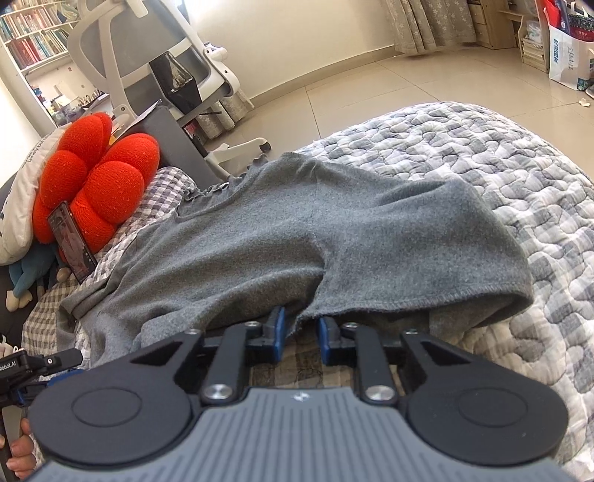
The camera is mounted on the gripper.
Operator: Which of the grey sweater at (334,241) or the spot at (156,192) is the shorter distance from the camera? Reply in plain English.
Robot: I'd say the grey sweater at (334,241).
Operator: Find the depth of the bed at (501,178). Report lengths in centimeters. Reply in plain English.
Robot: Looks like 17.3 cm.
Operator: Of the spot at (470,248) and the spot at (223,224), is the latter farther from the camera?
Robot: yes
Operator: Camera distance of the spot at (313,97), in centimeters? Reply in plain English.
Robot: Depth: 161.3 cm.
